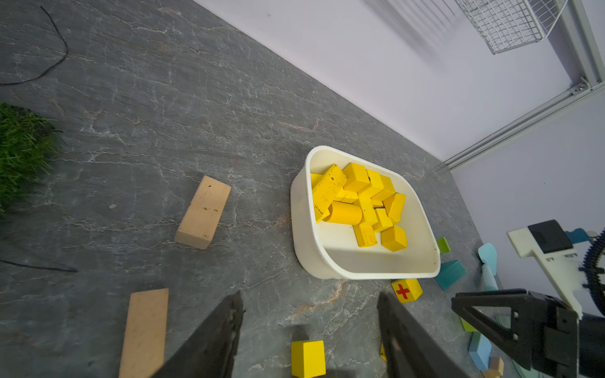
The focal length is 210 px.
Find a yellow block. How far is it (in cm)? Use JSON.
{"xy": [394, 235], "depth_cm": 35.0}
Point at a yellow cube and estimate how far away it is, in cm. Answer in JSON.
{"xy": [307, 351], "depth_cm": 20.0}
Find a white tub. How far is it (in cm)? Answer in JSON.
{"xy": [332, 263], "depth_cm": 21.0}
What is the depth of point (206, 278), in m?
0.204
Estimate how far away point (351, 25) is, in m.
0.462
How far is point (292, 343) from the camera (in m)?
0.216
